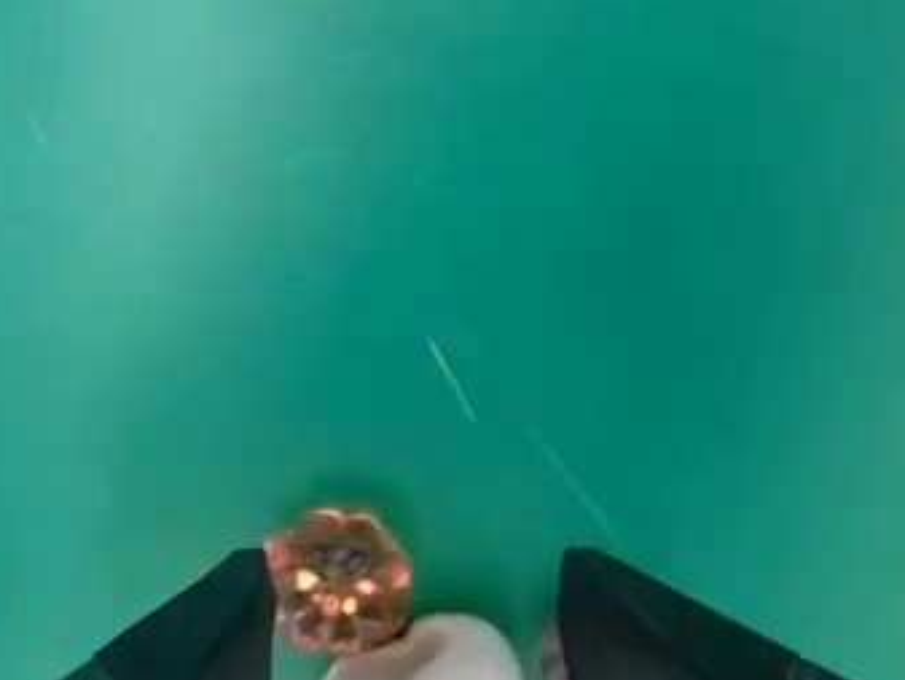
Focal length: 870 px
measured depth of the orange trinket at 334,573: 13.1 cm.
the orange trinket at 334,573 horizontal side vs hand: Left.
